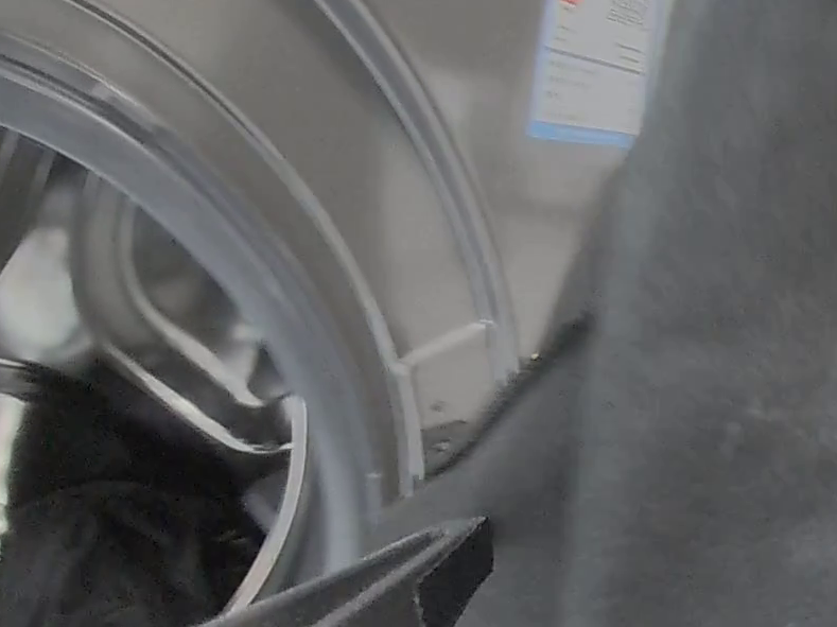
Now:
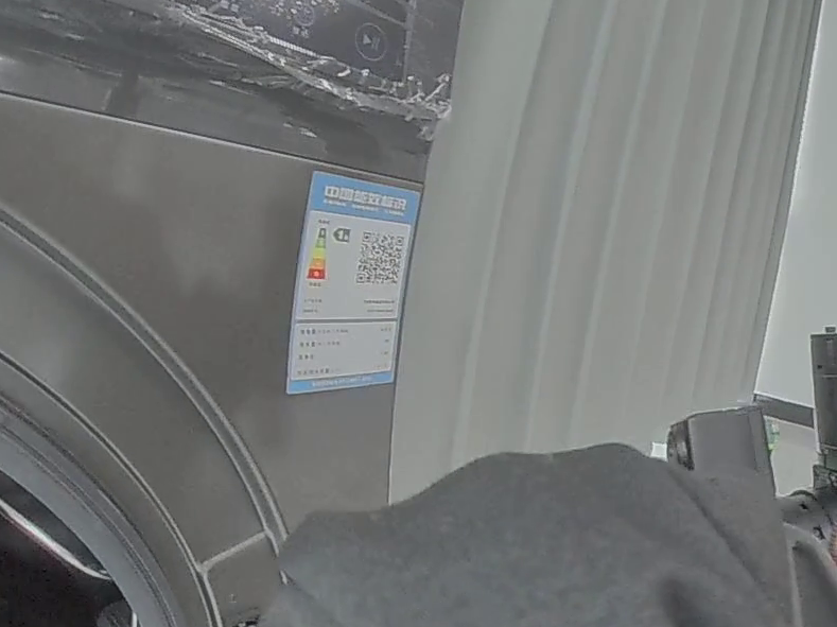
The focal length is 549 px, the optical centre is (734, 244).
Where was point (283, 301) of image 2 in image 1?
[534, 21]
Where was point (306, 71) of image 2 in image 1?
out of view
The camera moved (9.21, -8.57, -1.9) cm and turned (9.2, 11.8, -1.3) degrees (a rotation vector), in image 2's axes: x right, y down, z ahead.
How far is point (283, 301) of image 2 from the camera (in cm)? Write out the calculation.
Same point in image 1: (534, 21)
Lens distortion: too large to triangulate
Depth: about 21.3 cm
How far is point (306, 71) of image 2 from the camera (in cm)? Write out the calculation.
Same point in image 1: out of view, so can't triangulate
Depth: about 19.7 cm
